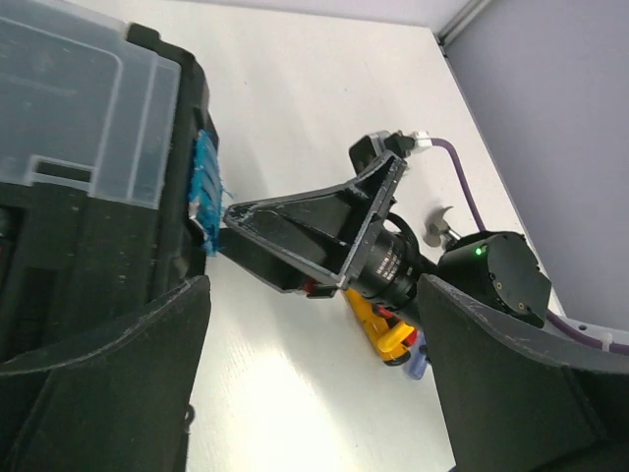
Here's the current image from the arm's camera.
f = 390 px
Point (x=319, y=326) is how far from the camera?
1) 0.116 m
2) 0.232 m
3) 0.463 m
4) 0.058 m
3
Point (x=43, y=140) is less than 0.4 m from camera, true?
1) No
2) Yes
2
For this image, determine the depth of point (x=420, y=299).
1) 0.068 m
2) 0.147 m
2
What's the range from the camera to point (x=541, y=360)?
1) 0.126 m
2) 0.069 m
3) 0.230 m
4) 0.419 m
2
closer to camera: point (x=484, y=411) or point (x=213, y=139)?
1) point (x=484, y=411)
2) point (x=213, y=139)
1
